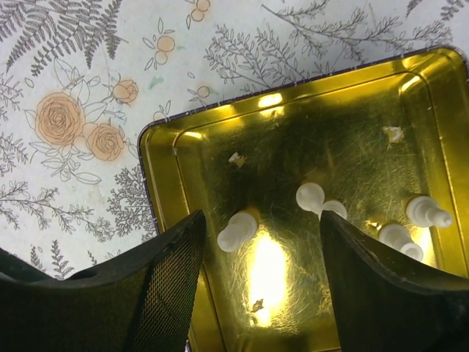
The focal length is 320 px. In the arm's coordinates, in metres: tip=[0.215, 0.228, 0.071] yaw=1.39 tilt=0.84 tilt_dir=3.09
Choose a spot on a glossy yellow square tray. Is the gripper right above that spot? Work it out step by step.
Glossy yellow square tray: at (366, 131)
Spot straight below the gripper: (278, 202)
Gap right in the image: about 0.057 m
Gap up in the image: about 0.045 m
Image right, in the arm's axes = (cos(yaw), sin(yaw)) = (cos(1.39), sin(1.39)) = (0.180, 0.984)
Image up, in the arm's axes = (-sin(yaw), cos(yaw)) = (-0.984, 0.180)
Move = gap right * image right + gap up * image up = 0.057 * (0.180, 0.984) + 0.045 * (-0.984, 0.180) = (-0.034, 0.064) m
Target = tip + move = (0.215, 0.228) + (-0.034, 0.064) = (0.181, 0.292) m
Length of the move = sqrt((-0.034)^2 + 0.064^2) = 0.072 m
Lined up (within 0.02 m)? 0.072 >= 0.02, so no
